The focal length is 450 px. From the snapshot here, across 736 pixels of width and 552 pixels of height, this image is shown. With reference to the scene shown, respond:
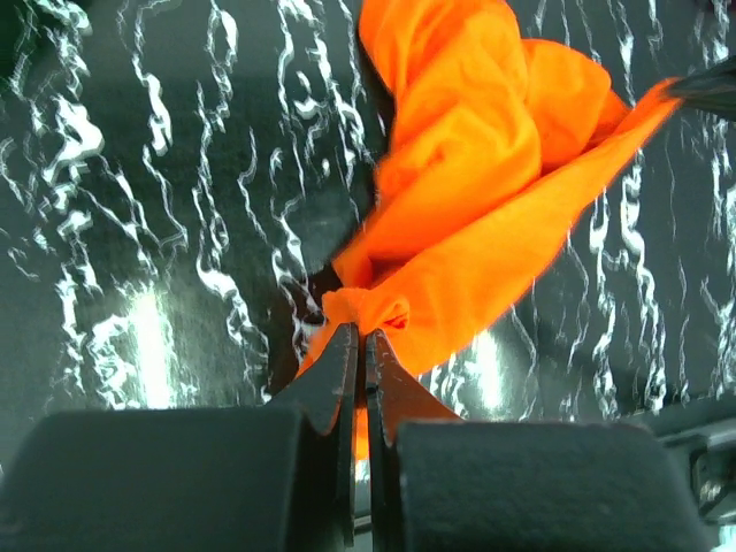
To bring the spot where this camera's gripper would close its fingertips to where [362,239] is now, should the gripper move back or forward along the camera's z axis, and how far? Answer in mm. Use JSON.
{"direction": "forward", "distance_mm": 183}

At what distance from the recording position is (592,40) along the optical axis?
420 mm

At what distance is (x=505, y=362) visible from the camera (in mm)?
400

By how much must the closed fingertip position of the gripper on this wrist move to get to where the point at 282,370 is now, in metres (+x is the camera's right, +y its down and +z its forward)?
(-0.066, 0.051, 0.197)

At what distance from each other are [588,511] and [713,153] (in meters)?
0.57

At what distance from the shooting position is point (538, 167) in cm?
34.0

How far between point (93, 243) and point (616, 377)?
18.41 inches

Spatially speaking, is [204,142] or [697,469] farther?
[697,469]

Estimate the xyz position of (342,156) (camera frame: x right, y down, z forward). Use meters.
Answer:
(-0.022, -0.098, 0.356)

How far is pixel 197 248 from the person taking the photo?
328mm

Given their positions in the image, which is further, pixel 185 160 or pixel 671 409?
pixel 671 409

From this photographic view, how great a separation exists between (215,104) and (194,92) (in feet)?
0.05

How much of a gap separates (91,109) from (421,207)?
23.9 cm

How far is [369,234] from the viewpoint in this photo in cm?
32.8

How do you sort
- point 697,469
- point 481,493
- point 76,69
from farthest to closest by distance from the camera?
1. point 697,469
2. point 76,69
3. point 481,493

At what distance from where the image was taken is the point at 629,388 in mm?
439

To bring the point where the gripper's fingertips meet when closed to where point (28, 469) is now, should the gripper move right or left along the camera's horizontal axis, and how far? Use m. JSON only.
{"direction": "left", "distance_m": 0.022}

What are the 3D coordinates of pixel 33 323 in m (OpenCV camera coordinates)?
(-0.228, 0.030, 0.301)

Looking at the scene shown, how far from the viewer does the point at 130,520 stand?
0.03 m

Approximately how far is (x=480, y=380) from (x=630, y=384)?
0.17 metres

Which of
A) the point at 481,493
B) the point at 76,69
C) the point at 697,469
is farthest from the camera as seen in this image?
the point at 697,469

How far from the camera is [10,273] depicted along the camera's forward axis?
0.972ft

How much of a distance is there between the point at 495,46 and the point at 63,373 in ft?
1.26

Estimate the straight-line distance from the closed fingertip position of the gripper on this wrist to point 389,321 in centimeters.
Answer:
1.0

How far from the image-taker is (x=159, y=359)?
0.32 meters

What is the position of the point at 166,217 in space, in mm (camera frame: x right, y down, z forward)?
(-147, -45, 322)

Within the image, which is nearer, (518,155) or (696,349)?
(518,155)
